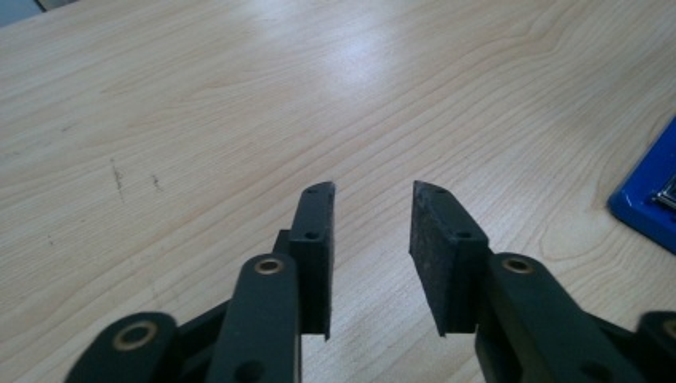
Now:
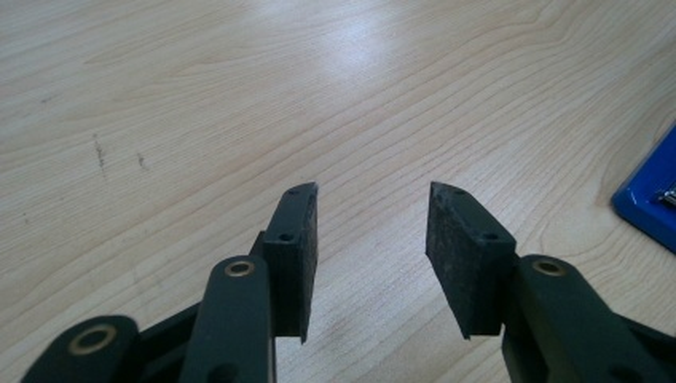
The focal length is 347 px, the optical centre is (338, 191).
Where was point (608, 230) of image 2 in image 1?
[605, 232]
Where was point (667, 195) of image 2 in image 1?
[659, 195]
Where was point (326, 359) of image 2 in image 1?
[337, 365]
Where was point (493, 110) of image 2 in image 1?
[489, 121]
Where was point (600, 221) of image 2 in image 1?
[597, 223]
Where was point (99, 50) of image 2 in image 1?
[114, 79]
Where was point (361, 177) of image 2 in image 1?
[364, 190]
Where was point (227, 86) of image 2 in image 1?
[234, 109]
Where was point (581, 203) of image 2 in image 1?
[578, 207]
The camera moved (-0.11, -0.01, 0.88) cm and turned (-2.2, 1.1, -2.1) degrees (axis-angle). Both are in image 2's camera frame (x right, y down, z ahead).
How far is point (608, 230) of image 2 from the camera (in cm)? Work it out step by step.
Same point in image 1: (605, 232)
Lens distortion: small
Without the rotation = (605, 232) rotated by (2.2, -1.1, 2.1) degrees = (592, 227)
Disparity in x = 592 - 608 = -16 px
Pixels from centre = 592 - 338 = 254 px
Depth = (focal length * move right - pixels from centre * move ahead) / disparity = (347 * (-0.11) - 254 * 0.88) / (-16) = (-38.17 - 223.52) / (-16) = -261.69 / (-16) = 16.4 cm
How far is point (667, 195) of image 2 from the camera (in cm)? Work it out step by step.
Same point in image 1: (659, 195)
Lens distortion: small
Without the rotation = (659, 195) rotated by (2.2, -1.1, 2.1) degrees = (647, 193)
Disparity in x = 647 - 667 = -20 px
Pixels from centre = 647 - 338 = 309 px
Depth = (focal length * move right - pixels from centre * move ahead) / disparity = (347 * (-0.11) - 309 * 0.88) / (-20) = (-38.17 - 271.92) / (-20) = -310.09 / (-20) = 15.5 cm
